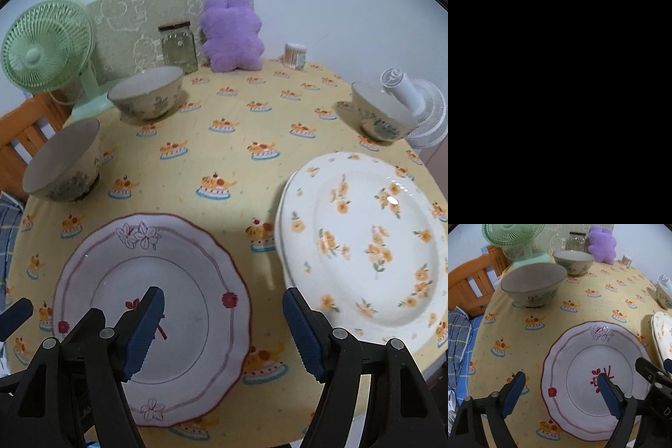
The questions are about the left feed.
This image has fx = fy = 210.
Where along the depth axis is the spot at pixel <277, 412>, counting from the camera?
117 mm.
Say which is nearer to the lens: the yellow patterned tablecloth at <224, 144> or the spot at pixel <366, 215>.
The spot at pixel <366, 215>.
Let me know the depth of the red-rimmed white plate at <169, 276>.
175 mm.
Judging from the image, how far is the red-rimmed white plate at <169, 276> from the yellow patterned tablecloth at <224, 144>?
178 mm.
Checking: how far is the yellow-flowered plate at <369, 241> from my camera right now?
173 mm.
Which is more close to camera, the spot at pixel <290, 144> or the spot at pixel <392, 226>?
The spot at pixel <392, 226>.
